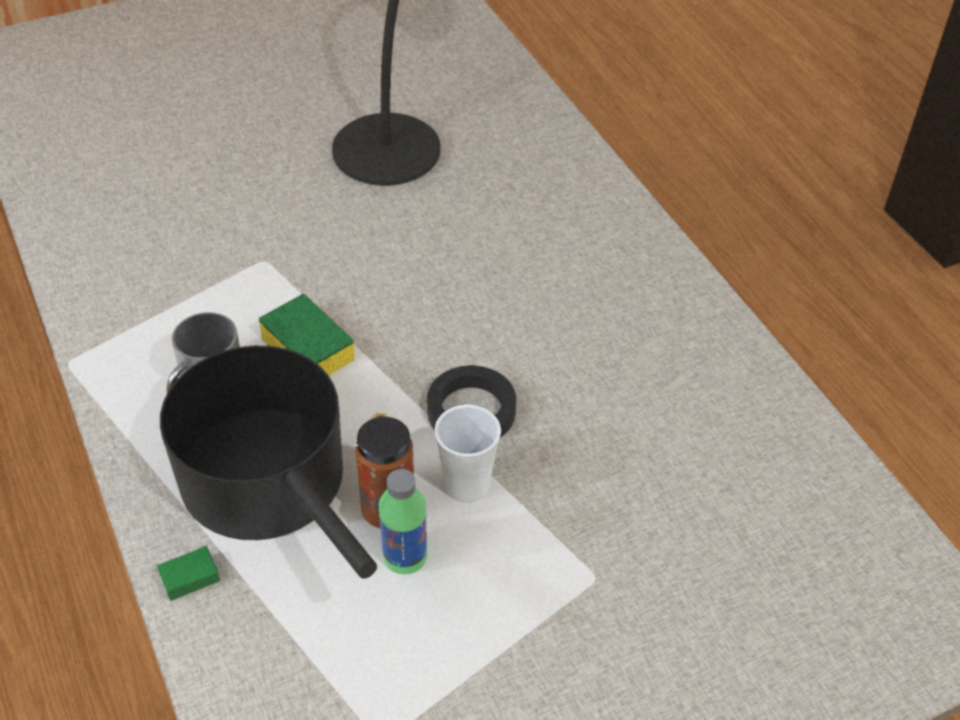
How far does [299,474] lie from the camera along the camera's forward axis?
4.421 feet

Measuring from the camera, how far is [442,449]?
1.396m

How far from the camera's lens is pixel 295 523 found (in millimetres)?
1425

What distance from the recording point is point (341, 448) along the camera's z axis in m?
1.462

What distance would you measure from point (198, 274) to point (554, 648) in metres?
0.733

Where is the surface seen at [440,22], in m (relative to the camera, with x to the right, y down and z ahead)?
(-0.067, -0.575, 2.136)

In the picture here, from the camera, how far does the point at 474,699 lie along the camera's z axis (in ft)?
4.268

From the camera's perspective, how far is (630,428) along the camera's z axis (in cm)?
154.6

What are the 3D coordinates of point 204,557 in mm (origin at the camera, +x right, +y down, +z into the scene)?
(-304, 218, 1386)

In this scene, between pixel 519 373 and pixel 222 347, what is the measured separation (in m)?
0.378

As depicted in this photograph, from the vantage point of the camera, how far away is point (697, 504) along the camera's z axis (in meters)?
1.471

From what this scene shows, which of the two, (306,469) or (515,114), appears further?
(515,114)

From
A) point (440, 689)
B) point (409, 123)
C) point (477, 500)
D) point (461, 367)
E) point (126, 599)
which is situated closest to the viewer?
point (440, 689)

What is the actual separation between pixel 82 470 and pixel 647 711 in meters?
1.502

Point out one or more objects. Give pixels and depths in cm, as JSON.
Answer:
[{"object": "cup", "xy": [467, 438], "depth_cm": 146.3}, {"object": "pot", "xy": [257, 438], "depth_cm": 152.1}]

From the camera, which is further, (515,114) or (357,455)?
(515,114)

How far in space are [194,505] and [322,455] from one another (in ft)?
0.531

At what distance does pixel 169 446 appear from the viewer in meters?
1.424
